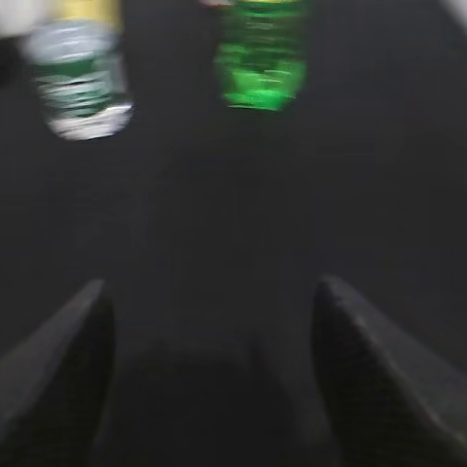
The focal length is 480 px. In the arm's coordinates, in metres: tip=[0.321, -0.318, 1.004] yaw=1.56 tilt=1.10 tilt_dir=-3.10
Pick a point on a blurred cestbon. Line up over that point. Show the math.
Blurred cestbon: pixel (82, 77)
Going straight down, the gripper lands at: (241, 462)
Error right in the picture ≈ -0.097 m
Error up in the picture ≈ 0.230 m
Picture right, in the arm's axes = (cos(yaw), sin(yaw)) = (cos(1.56), sin(1.56)) = (0.011, 1.000)
Picture up, in the arm's axes = (-sin(yaw), cos(yaw)) = (-1.000, 0.011)
Move = error right * picture right + error up * picture up = -0.097 * (0.011, 1.000) + 0.230 * (-1.000, 0.011) = (-0.231, -0.094) m
Target = tip + move = (0.321, -0.318) + (-0.231, -0.094) = (0.090, -0.412) m
Distance to move = sqrt((-0.231)^2 + (-0.094)^2) = 0.249 m
Lined up before the move (within 0.02 m)? 0.249 >= 0.02, so no
